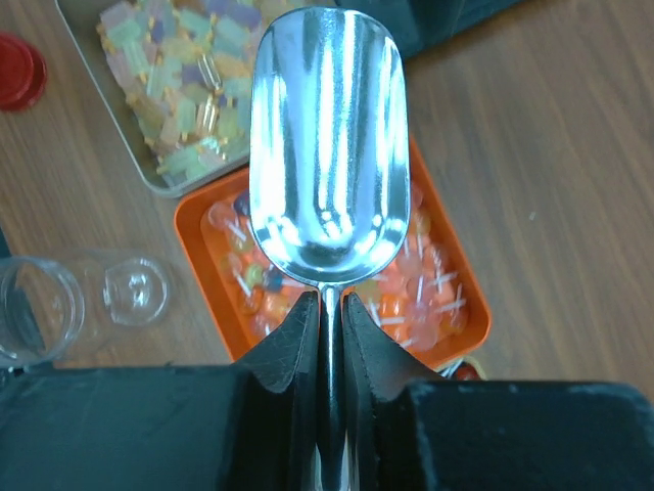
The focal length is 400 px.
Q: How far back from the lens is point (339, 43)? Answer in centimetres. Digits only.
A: 12.8
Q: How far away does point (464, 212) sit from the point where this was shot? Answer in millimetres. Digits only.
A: 341
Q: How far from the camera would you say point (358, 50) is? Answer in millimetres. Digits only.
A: 130
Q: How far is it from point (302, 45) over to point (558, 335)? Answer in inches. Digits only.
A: 12.6
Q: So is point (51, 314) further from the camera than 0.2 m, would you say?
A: yes
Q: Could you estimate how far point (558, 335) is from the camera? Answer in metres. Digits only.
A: 0.338
